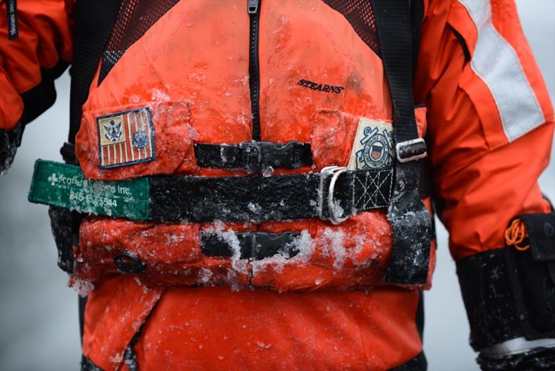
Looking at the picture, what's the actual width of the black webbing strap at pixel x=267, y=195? 1.8 in
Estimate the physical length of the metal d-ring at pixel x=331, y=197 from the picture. 2.2 in
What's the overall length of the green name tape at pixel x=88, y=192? 5.1 in
